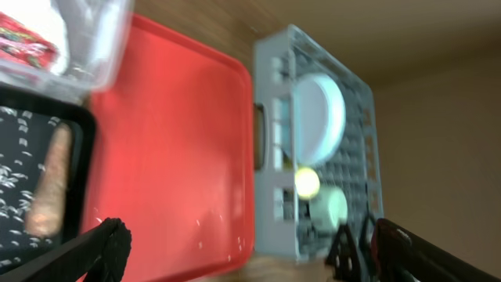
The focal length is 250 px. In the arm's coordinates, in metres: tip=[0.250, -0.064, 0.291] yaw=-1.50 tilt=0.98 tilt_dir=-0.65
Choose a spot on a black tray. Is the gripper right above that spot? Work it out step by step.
Black tray: at (19, 100)
Where the gripper would land: (80, 207)
Error right in the image ≈ -0.069 m
Error up in the image ≈ 0.113 m
Image right, in the arm's axes = (cos(yaw), sin(yaw)) = (cos(-1.50), sin(-1.50)) = (0.071, -0.997)
Image up, in the arm's axes = (-sin(yaw), cos(yaw)) = (0.997, 0.071)
Move = error right × image right + error up × image up = -0.069 × (0.071, -0.997) + 0.113 × (0.997, 0.071) = (0.108, 0.077) m
Goal = tip + move = (0.250, -0.064) + (0.108, 0.077) = (0.358, 0.013) m
Length of the move = √(0.108² + 0.077²) = 0.133 m
Lined up (within 0.02 m)? 0.133 ≥ 0.02, so no
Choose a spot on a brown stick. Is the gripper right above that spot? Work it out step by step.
Brown stick: at (45, 214)
Where the gripper would land: (80, 207)
Error right in the image ≈ -0.031 m
Error up in the image ≈ -0.007 m
Image right, in the arm's axes = (cos(yaw), sin(yaw)) = (cos(-1.50), sin(-1.50)) = (0.071, -0.997)
Image up, in the arm's axes = (-sin(yaw), cos(yaw)) = (0.997, 0.071)
Move = error right × image right + error up × image up = -0.031 × (0.071, -0.997) + (-0.007) × (0.997, 0.071) = (-0.009, 0.030) m
Goal = tip + move = (0.250, -0.064) + (-0.009, 0.030) = (0.241, -0.034) m
Length of the move = √((-0.009)² + 0.030²) = 0.031 m
Lined up (within 0.02 m)? 0.031 ≥ 0.02, so no
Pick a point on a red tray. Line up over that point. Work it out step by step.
Red tray: at (171, 183)
Where the gripper would land: (80, 207)
Error right in the image ≈ 0.126 m
Error up in the image ≈ 0.033 m
Image right, in the arm's axes = (cos(yaw), sin(yaw)) = (cos(-1.50), sin(-1.50)) = (0.071, -0.997)
Image up, in the arm's axes = (-sin(yaw), cos(yaw)) = (0.997, 0.071)
Move = error right × image right + error up × image up = 0.126 × (0.071, -0.997) + 0.033 × (0.997, 0.071) = (0.042, -0.123) m
Goal = tip + move = (0.250, -0.064) + (0.042, -0.123) = (0.292, -0.187) m
Length of the move = √(0.042² + (-0.123)²) = 0.130 m
Already lined up (within 0.02 m)? 0.130 ≥ 0.02, so no
